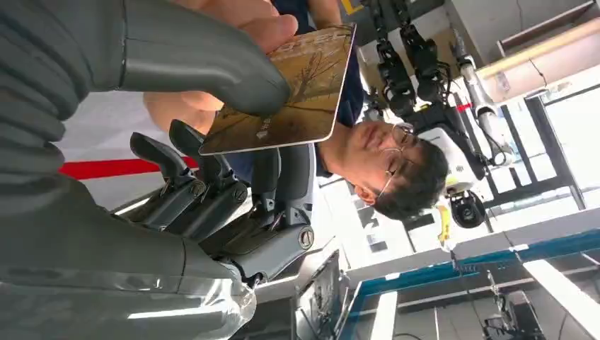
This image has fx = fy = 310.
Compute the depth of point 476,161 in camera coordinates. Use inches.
Estimated at 60.9 inches.
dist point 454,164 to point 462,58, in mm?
That's roughly 549 millimetres.
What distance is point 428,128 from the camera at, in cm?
The camera is 166.6 centimetres from point 428,128.
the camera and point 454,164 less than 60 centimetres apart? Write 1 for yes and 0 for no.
0
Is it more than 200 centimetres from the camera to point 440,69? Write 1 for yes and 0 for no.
0
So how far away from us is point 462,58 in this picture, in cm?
That's 156.1 centimetres.
